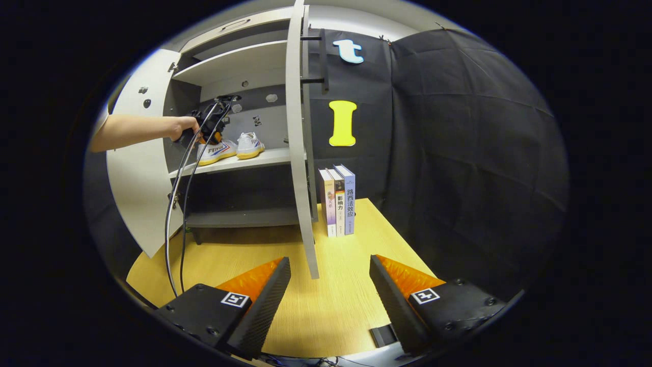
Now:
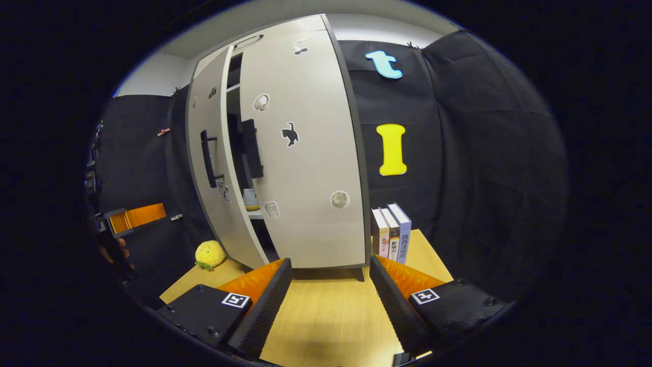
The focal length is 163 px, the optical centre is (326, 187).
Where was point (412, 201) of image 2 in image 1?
[361, 172]
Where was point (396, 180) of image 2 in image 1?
[345, 152]
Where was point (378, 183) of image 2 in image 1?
[327, 152]
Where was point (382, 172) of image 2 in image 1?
[331, 142]
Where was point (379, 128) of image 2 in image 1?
[331, 103]
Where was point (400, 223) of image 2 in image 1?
[344, 176]
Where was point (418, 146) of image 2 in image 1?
[368, 122]
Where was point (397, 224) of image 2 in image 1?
[341, 177]
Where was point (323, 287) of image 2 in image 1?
[274, 250]
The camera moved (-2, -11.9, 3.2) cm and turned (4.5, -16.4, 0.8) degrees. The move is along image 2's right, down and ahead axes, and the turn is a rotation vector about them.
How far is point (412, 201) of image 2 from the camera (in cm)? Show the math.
In image 1: (361, 172)
Lens distortion: too large to triangulate
Depth ≈ 81.2 cm
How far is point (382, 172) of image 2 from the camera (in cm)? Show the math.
In image 1: (331, 142)
Lens distortion: too large to triangulate
Depth ≈ 77.1 cm
